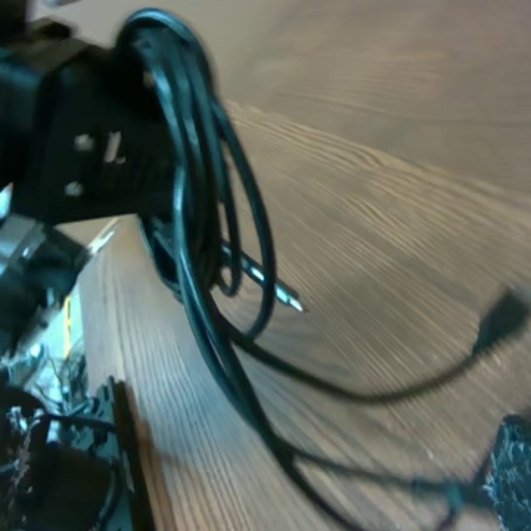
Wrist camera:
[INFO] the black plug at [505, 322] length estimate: 1.9 in
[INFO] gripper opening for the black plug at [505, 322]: 0.8 in
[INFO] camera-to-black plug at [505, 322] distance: 10.9 in
